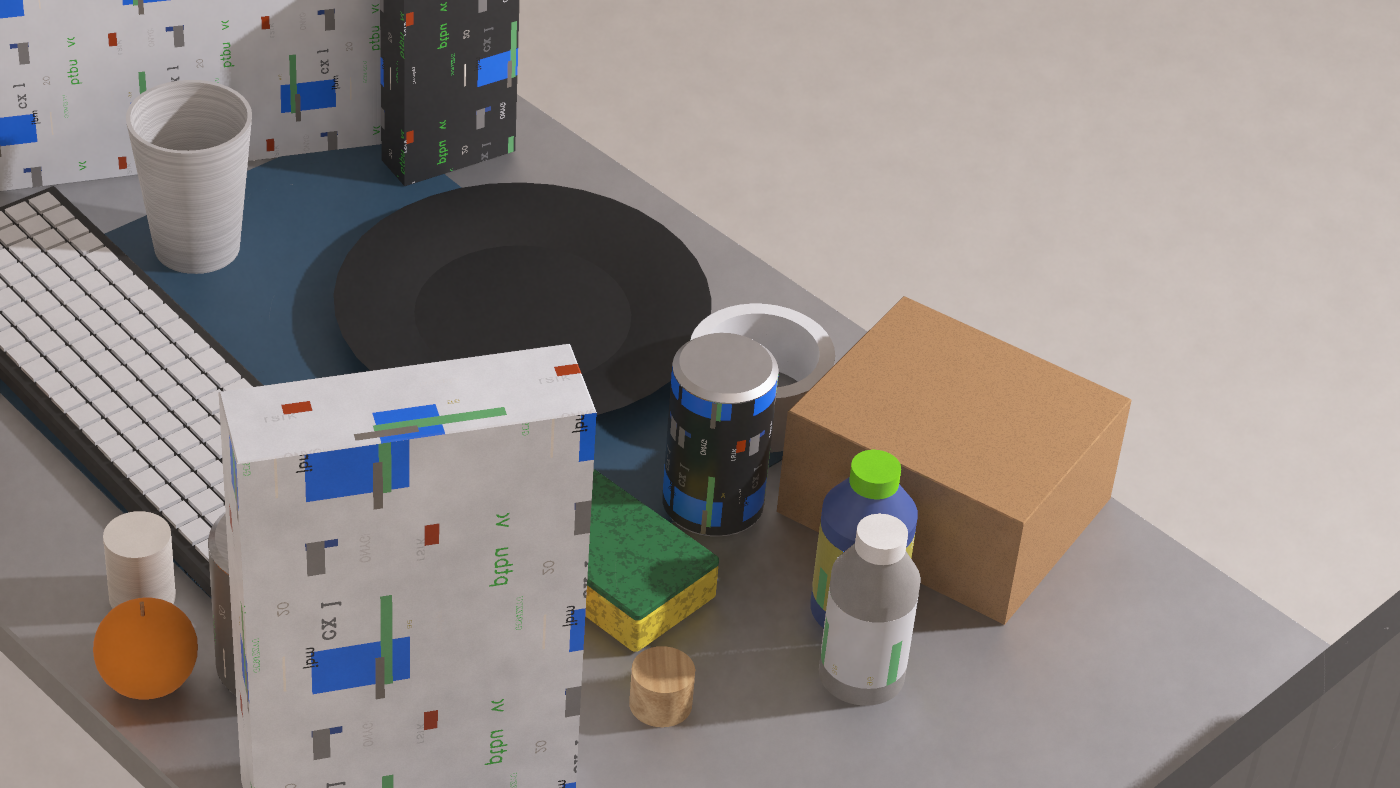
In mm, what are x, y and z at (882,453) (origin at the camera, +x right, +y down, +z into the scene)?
(110, 36, 1772)

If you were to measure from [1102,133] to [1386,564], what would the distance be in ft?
2.521

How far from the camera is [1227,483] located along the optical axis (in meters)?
3.133

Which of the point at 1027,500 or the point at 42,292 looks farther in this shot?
the point at 42,292

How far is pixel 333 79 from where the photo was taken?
2121mm

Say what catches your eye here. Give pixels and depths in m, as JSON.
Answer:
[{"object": "bottle", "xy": [870, 614], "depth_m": 1.729}, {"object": "can", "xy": [719, 434], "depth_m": 1.817}]

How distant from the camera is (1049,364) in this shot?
6.216ft

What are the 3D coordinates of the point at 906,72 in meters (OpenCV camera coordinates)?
(0.258, -0.402, 3.669)

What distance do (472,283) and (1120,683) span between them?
0.546 meters

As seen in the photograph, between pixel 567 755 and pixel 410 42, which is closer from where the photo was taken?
pixel 567 755

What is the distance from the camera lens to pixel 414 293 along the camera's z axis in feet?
6.680

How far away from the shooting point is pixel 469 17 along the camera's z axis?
2069 millimetres

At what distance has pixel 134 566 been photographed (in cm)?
176.4

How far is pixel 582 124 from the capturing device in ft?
11.624

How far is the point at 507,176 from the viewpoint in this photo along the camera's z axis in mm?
2153

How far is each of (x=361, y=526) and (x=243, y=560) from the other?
6.3 cm

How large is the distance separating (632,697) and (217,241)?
0.492m

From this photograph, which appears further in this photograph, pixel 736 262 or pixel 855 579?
pixel 736 262
